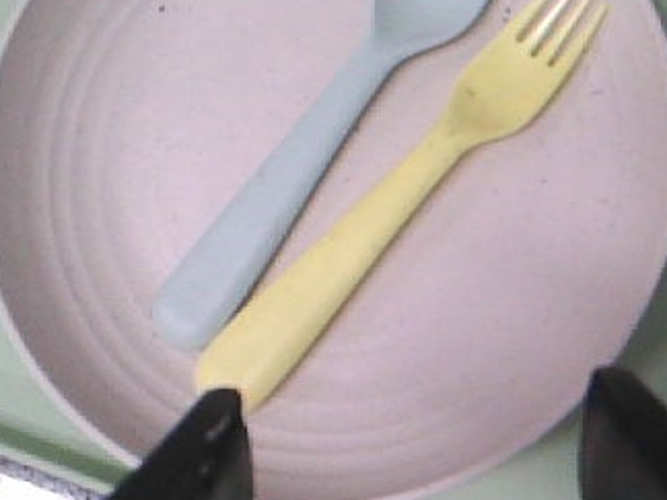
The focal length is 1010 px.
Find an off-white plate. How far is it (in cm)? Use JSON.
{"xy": [180, 31], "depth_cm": 31.8}
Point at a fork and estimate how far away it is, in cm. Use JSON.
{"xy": [523, 66], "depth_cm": 29.8}
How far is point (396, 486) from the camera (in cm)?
25.7
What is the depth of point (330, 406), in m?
0.282
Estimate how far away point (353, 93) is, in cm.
29.6
